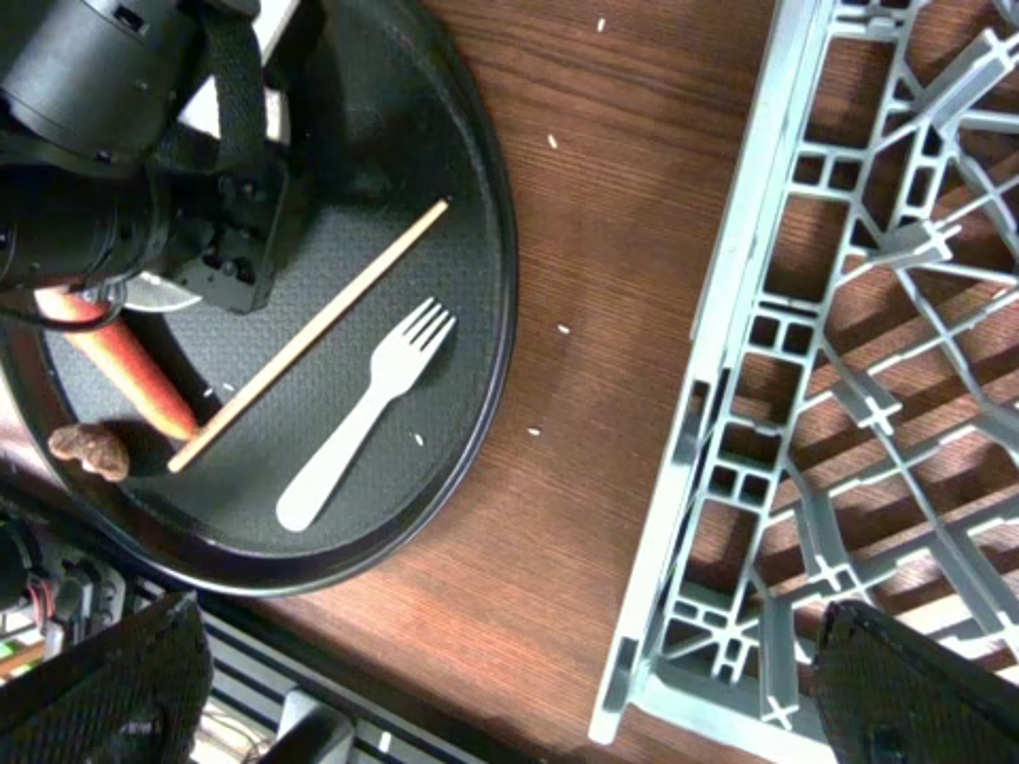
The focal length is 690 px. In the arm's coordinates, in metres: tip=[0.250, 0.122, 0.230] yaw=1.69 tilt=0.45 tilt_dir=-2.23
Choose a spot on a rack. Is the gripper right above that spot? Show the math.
Rack: pixel (943, 319)
Where the gripper would land: (681, 398)
Error right in the image ~ 0.103 m
Error up in the image ~ 0.039 m
Image right, in the arm's axes = (cos(yaw), sin(yaw)) = (cos(1.69), sin(1.69)) = (-0.119, 0.993)
Image up, in the arm's axes = (-sin(yaw), cos(yaw)) = (-0.993, -0.119)
Move = error right * image right + error up * image up = 0.103 * (-0.119, 0.993) + 0.039 * (-0.993, -0.119) = (-0.051, 0.098) m
Goal = tip + move = (0.250, 0.122) + (-0.051, 0.098) = (0.199, 0.220) m
Distance to move = sqrt((-0.051)**2 + 0.098**2) = 0.110 m
Lined up (within 0.02 m)? 0.110 >= 0.02, so no
